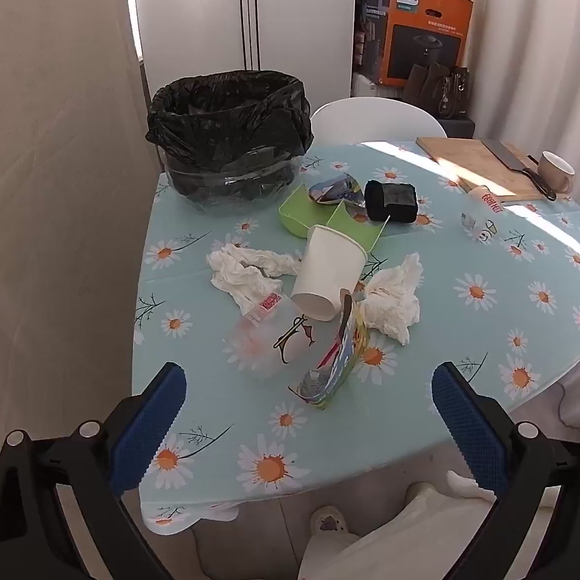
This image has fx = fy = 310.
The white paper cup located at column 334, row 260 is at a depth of 34.1 cm.
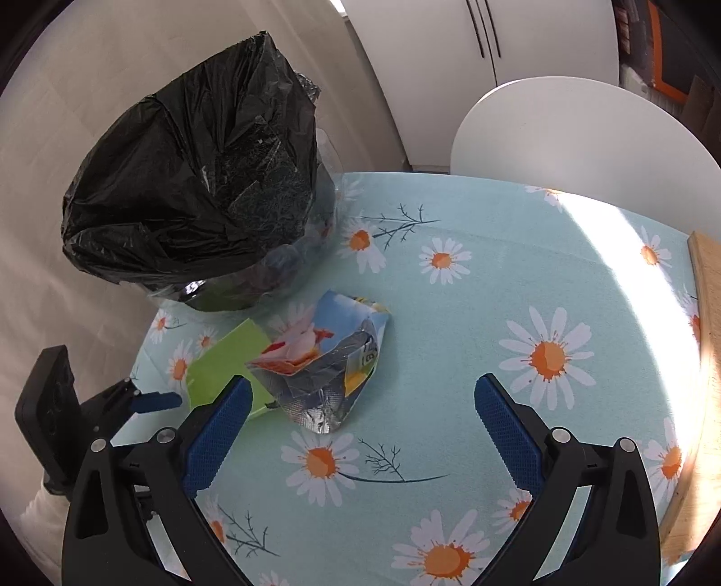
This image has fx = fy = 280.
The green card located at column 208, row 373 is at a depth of 18.9 cm.
